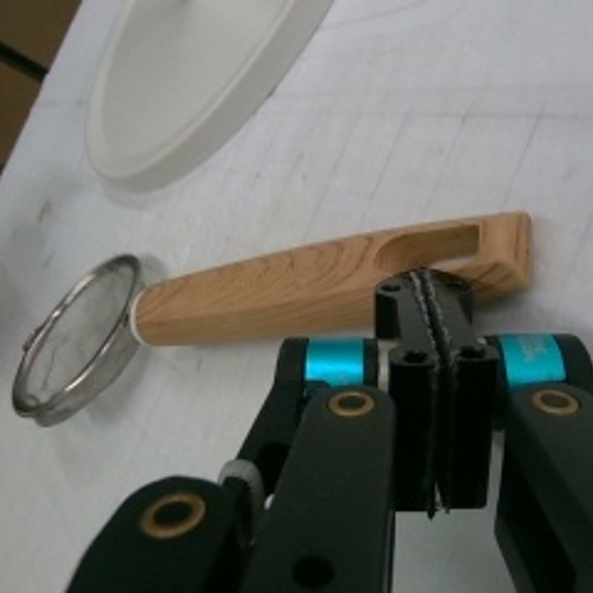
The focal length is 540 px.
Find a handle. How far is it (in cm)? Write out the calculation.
Location: (295, 290)
Edges: (324, 242), (341, 327)
Span in the image = sqrt((341 - 324)^2 + (327 - 242)^2) = 87 px
Real span: about 1.8 cm
Distance from the camera = focal length * real span / span in the image = 540 * 1.8 / 87 = 11.2 cm
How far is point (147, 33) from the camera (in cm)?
28.4
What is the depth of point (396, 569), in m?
0.103
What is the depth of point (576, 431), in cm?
6.1
